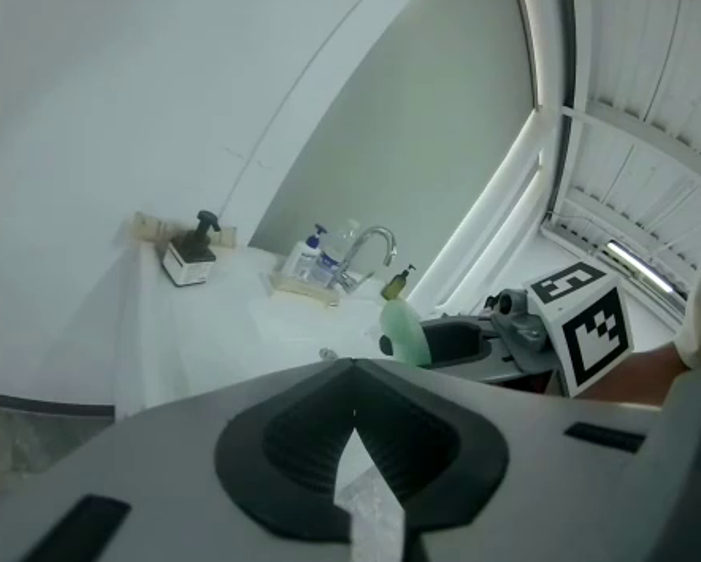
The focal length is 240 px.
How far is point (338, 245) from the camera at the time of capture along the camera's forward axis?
0.638 metres

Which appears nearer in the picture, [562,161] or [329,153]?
[329,153]

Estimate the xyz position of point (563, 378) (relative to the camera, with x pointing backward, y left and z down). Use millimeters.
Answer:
(-121, -135, 68)

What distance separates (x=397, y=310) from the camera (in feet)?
0.614

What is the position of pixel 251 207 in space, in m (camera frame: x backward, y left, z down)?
(-0.489, 0.220, -0.158)

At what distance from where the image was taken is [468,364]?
0.157 m

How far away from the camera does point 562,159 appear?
2.005m

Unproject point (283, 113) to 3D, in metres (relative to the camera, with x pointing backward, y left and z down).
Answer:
(-0.394, 0.136, -0.326)

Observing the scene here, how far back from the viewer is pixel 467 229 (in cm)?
169.6

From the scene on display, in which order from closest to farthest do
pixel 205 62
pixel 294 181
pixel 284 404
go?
pixel 284 404 < pixel 205 62 < pixel 294 181

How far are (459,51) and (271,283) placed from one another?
43.32 inches

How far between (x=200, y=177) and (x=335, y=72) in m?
0.352

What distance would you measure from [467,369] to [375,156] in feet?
2.560

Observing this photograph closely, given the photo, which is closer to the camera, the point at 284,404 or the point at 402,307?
the point at 284,404

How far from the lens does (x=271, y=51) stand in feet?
0.989

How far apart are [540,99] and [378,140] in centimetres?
174.1

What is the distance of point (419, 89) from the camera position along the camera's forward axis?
2.204 ft

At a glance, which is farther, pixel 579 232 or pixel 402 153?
pixel 579 232

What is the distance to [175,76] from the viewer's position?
24.7 cm

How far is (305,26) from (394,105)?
1.479 feet

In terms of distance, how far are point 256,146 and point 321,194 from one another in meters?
0.331

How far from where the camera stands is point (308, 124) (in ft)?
1.445

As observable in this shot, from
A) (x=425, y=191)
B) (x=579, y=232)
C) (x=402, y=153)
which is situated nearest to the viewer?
(x=402, y=153)
